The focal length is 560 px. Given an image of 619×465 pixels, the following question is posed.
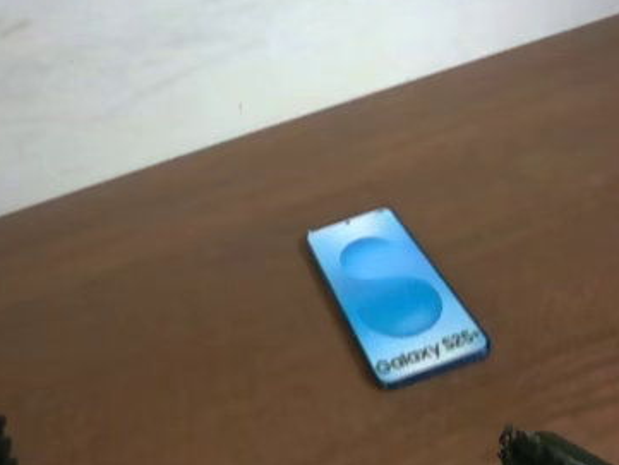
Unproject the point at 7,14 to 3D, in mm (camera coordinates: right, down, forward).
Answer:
(-261, -188, 468)

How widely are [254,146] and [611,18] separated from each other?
0.457 metres

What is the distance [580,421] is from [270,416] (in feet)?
0.578

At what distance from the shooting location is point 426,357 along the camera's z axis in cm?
34.8

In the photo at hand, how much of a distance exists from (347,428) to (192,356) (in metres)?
0.123

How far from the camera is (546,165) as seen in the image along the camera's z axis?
493 millimetres

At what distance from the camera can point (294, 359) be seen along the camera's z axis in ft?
1.219

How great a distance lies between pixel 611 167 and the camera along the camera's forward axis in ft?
1.574

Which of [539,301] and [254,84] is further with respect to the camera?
[254,84]

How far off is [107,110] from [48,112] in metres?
0.055

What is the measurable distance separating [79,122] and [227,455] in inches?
14.64

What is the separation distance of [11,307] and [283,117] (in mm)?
338

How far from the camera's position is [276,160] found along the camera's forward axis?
22.17 inches

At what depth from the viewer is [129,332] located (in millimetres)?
411

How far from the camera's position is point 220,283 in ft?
1.439

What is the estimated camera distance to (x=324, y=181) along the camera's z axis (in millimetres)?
525

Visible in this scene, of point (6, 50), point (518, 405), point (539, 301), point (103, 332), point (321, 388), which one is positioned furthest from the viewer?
point (6, 50)

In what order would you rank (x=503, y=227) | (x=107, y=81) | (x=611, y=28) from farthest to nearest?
1. (x=611, y=28)
2. (x=107, y=81)
3. (x=503, y=227)

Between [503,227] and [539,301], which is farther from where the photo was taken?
[503,227]

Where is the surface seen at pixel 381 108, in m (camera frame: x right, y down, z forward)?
(0.076, -0.132, 0.613)

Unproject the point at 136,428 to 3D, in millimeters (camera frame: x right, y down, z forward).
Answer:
(-112, 126, 345)

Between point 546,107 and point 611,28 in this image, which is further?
point 611,28

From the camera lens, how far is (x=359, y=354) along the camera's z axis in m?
0.367
